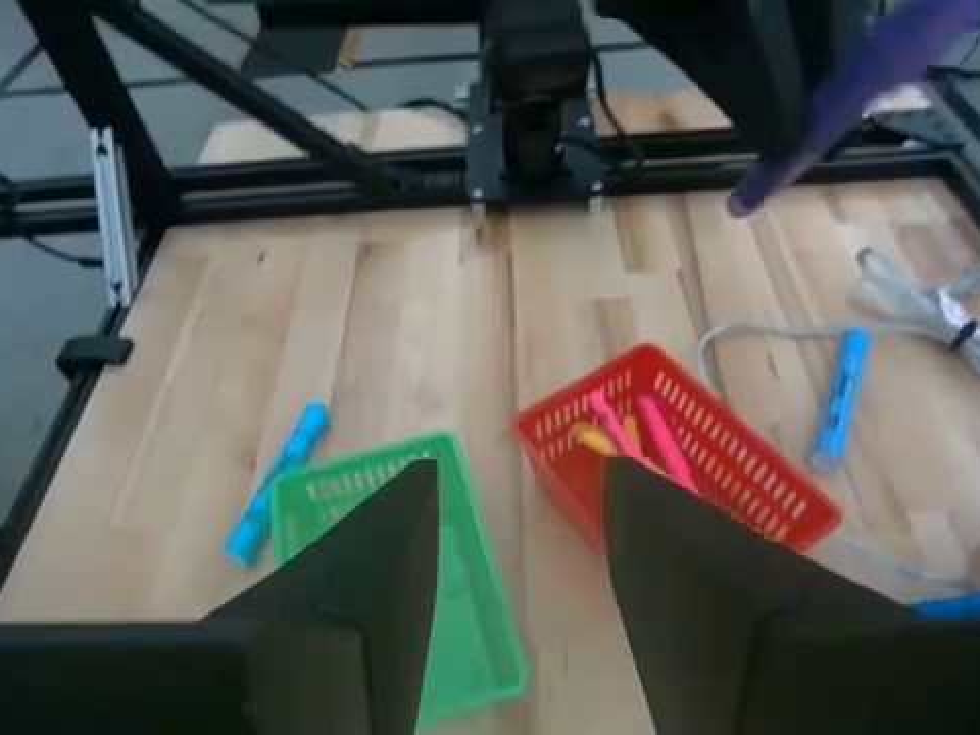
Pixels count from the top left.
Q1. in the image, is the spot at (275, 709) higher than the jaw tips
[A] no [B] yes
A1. [A]

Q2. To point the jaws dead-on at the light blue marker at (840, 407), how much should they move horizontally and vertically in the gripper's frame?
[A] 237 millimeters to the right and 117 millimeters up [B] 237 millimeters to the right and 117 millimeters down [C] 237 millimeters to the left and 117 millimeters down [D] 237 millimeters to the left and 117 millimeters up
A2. [B]

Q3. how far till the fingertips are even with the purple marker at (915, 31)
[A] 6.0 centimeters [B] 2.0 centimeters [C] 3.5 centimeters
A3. [A]

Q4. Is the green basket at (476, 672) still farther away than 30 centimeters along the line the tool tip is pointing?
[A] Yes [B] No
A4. [B]

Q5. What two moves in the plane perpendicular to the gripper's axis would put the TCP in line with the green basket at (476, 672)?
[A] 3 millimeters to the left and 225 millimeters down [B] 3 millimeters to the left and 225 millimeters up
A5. [A]

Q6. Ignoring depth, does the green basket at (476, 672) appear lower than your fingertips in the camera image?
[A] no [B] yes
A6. [B]

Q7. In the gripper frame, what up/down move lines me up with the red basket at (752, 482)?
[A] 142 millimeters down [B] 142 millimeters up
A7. [A]

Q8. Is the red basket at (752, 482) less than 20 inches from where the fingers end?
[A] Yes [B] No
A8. [A]

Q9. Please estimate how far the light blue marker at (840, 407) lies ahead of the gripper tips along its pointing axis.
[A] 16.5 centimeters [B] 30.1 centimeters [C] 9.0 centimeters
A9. [B]

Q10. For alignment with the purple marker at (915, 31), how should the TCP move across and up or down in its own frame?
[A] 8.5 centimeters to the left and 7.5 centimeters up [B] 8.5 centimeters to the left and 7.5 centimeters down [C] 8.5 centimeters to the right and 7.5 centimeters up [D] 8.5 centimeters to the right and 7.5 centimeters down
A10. [C]

